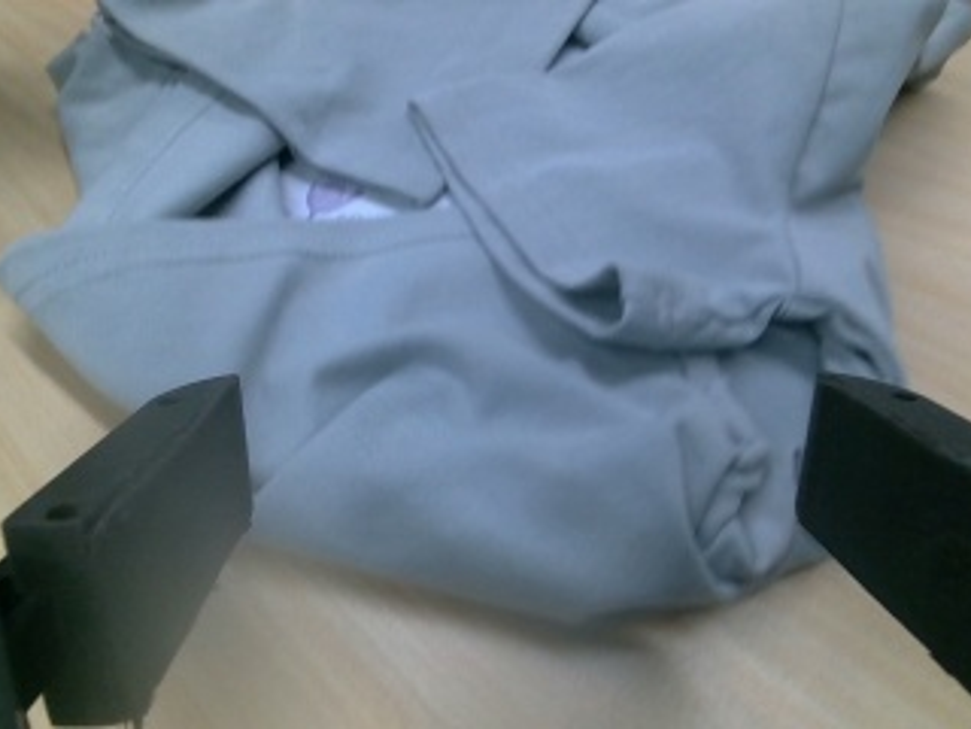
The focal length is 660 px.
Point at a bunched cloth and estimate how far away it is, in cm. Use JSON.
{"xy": [535, 396], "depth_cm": 14.8}
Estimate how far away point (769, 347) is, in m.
0.178
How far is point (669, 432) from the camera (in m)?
0.129
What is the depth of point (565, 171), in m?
0.221
